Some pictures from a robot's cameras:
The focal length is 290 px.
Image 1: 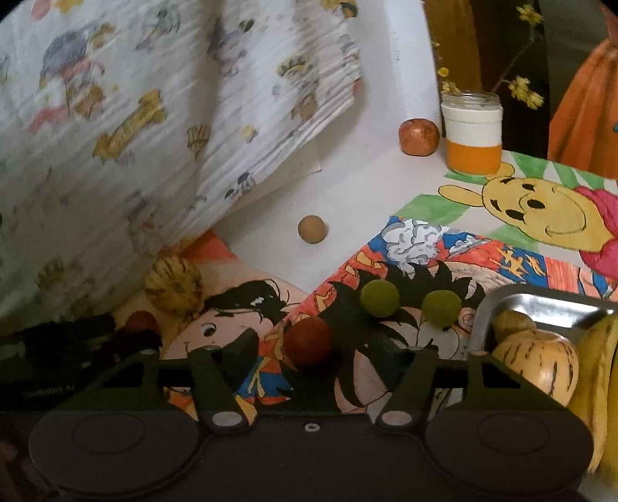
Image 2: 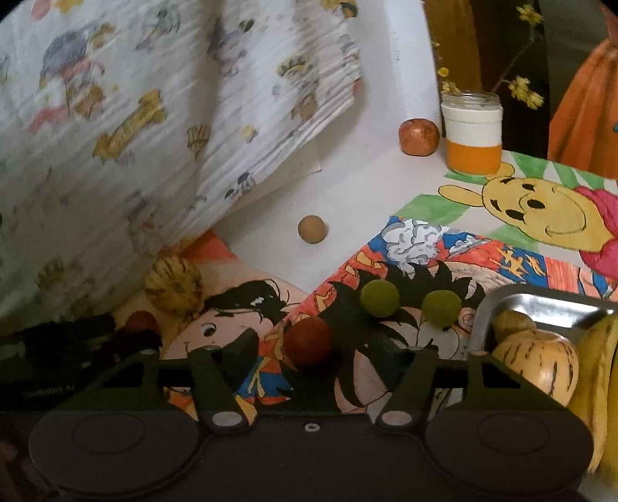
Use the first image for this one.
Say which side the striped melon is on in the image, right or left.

right

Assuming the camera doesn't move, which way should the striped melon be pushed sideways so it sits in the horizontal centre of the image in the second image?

left

